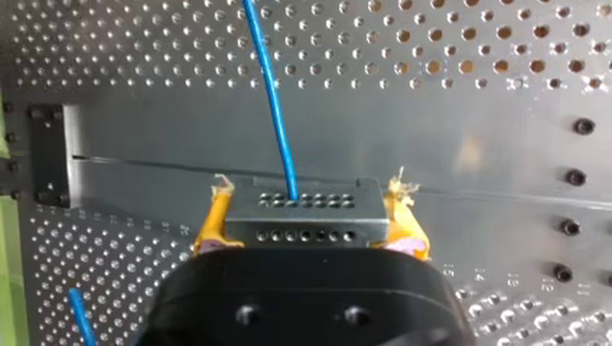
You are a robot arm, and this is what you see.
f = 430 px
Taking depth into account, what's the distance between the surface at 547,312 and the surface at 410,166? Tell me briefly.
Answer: That's roughly 0.125 meters.
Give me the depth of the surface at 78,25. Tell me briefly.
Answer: It's about 0.381 meters away.
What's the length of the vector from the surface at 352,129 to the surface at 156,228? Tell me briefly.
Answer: 0.202 meters
